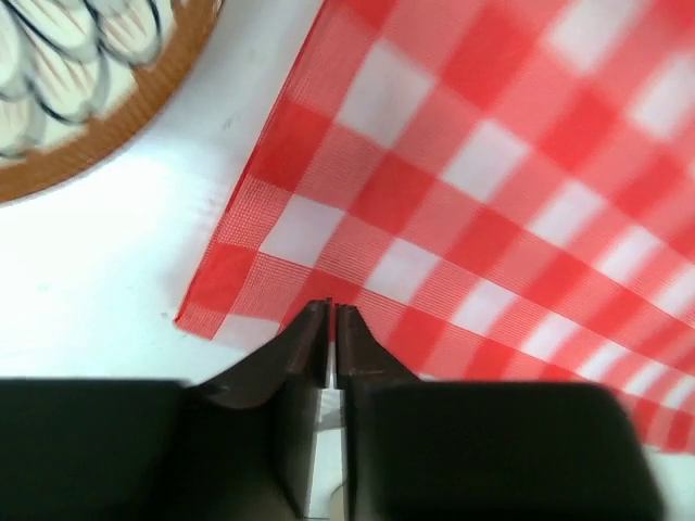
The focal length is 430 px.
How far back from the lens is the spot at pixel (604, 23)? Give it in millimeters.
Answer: ~167 mm
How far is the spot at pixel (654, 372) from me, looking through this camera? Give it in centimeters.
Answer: ~31 cm
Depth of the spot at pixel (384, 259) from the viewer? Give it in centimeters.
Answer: ~21 cm
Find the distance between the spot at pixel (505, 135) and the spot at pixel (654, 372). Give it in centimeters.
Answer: ~24 cm
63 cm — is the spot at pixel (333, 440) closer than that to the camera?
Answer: yes
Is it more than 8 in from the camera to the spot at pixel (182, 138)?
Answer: no
